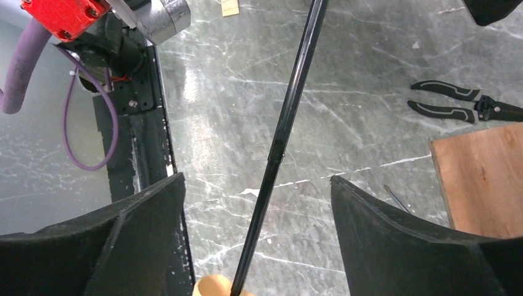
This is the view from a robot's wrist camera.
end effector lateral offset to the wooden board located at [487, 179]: Right: 33.6 centimetres.
